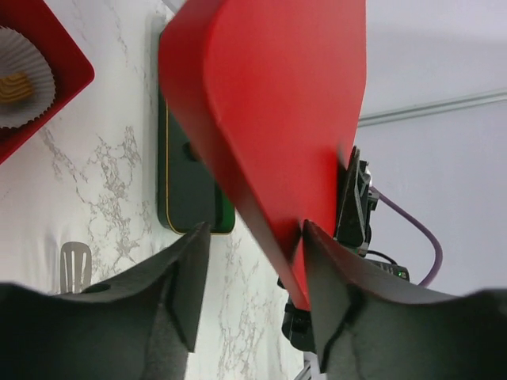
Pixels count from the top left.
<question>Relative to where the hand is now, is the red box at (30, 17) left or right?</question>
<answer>left</answer>
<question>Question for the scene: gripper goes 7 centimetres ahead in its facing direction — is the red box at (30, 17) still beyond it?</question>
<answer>yes</answer>
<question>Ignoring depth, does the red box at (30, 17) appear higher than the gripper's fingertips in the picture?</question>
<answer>yes</answer>
